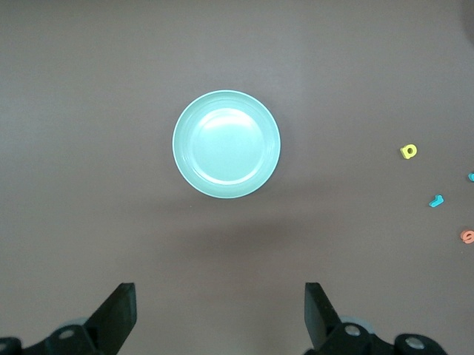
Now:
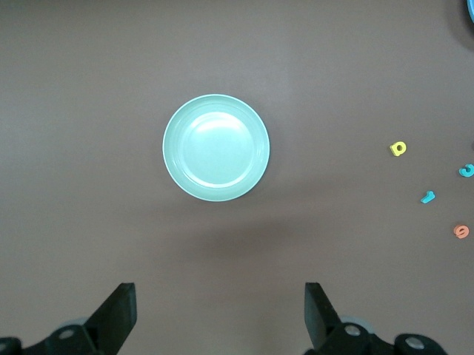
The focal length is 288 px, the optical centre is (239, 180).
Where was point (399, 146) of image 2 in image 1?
[410, 149]
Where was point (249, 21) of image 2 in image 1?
[264, 17]
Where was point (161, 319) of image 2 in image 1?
[164, 314]
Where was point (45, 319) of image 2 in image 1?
[48, 310]
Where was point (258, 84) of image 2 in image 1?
[271, 82]
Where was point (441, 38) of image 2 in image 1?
[457, 41]
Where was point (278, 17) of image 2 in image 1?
[293, 14]
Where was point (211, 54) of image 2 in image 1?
[224, 49]
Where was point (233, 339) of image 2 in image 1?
[236, 336]
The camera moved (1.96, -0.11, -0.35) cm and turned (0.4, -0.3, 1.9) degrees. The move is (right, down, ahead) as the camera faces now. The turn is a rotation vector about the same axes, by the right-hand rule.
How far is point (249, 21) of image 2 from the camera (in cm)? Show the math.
In image 1: (264, 17)
Lens distortion: small
Corrected for the turn = (264, 17) rotated by (-0.4, 0.3, -1.9) degrees = (260, 19)
Parallax in x = 260 - 249 = 11 px
Pixels from centre = 260 - 239 = 21 px
Depth = (focal length * move right - pixels from centre * move ahead) / parallax = (288 * 1.96 - 21 * (-0.35)) / 11 = (564.48 - (-7.35)) / 11 = 571.83 / 11 = 52.0 cm
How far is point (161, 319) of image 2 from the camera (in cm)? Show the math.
In image 1: (164, 314)
Lens distortion: small
Corrected for the turn = (164, 314) rotated by (-0.4, 0.3, -1.9) degrees = (170, 319)
Parallax in x = 170 - 161 = 9 px, too small to triangulate
Depth by eye ≈ 60.8 cm
